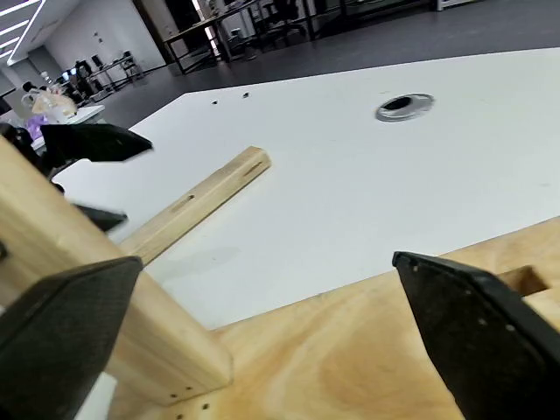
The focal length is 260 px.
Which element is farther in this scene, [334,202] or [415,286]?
[334,202]

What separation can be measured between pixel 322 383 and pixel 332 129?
28.4cm

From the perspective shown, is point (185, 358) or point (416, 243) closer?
point (185, 358)

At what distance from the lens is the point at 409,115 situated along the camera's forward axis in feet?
0.921

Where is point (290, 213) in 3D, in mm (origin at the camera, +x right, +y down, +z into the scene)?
(13, -18, 246)

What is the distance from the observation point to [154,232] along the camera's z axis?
26.4cm

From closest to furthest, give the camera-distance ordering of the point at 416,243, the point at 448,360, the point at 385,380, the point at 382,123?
1. the point at 448,360
2. the point at 385,380
3. the point at 416,243
4. the point at 382,123

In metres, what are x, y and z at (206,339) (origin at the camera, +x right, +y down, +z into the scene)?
(-0.036, 0.055, 0.136)

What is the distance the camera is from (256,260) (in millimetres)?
220

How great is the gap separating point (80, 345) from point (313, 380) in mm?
95

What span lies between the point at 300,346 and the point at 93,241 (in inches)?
4.19

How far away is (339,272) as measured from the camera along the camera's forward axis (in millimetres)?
180

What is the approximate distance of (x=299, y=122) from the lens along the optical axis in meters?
0.366

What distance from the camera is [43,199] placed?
0.099m

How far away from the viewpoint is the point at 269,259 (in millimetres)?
216

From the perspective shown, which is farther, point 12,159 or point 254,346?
point 254,346

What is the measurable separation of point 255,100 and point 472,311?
0.516 m

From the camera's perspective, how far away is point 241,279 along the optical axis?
0.694 feet

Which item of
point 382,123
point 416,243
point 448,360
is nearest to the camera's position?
point 448,360

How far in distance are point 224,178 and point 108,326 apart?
22.7cm

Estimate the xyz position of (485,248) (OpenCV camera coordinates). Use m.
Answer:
(0.103, 0.008, 0.130)

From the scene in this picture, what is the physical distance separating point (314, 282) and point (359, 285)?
1.61 inches

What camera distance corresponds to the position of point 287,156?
0.319 meters
